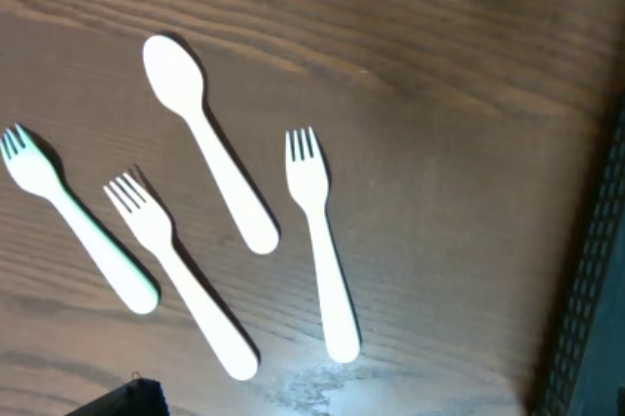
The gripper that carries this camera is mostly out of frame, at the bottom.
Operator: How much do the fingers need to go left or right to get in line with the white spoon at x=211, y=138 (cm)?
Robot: Looks like 11.7 cm to the left.
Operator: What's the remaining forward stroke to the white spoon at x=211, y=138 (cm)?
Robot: Roughly 24.9 cm ahead of the tips.
